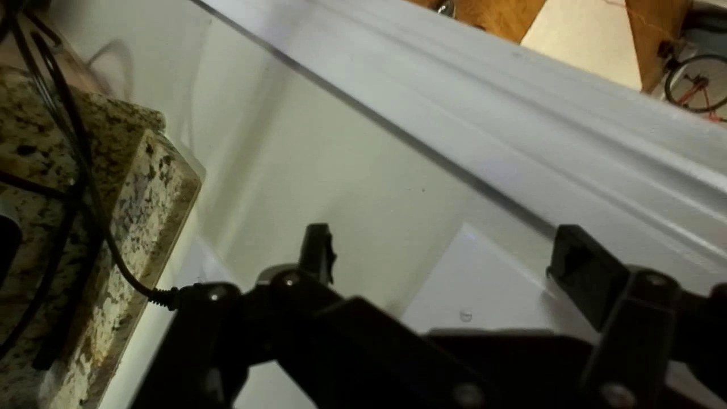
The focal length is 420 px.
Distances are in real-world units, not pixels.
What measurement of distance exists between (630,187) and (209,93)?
0.362 meters

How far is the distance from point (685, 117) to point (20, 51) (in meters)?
0.465

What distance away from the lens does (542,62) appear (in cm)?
20.9

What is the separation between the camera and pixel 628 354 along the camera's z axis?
80mm

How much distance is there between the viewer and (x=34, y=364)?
0.489 meters

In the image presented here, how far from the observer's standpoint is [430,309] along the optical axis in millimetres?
237

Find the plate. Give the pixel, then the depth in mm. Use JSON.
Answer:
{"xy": [483, 284], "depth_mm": 221}

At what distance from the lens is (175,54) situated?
45.4 centimetres

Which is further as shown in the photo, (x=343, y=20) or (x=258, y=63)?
(x=258, y=63)

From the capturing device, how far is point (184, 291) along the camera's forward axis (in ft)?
1.161

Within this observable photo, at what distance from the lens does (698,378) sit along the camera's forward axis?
0.114m

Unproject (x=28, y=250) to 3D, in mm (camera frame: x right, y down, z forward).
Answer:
(-341, 46, 422)

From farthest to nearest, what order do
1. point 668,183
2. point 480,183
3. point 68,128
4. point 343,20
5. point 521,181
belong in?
1. point 68,128
2. point 343,20
3. point 480,183
4. point 521,181
5. point 668,183

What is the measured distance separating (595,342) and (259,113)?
29.0 centimetres

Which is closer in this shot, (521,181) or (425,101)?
(521,181)

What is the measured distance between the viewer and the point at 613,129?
7.30 inches

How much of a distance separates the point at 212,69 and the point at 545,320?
364mm

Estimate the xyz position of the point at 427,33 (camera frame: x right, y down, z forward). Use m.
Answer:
(0.037, -0.104, 0.251)
